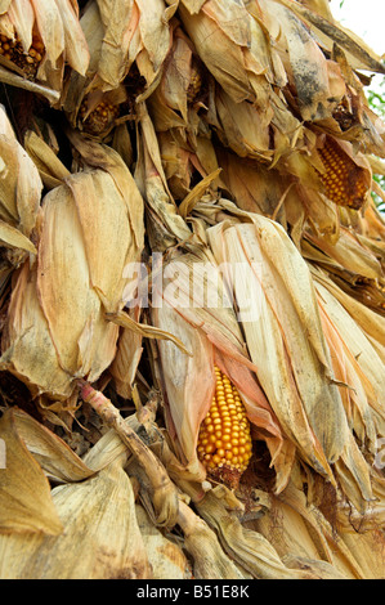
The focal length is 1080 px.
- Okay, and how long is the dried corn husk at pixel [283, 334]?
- approximately 222 millimetres
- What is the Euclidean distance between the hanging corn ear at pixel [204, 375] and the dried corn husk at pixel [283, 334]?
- approximately 76 millimetres
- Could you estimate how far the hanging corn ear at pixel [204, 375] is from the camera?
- approximately 852 millimetres
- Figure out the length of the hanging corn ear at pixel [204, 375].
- approximately 183 millimetres
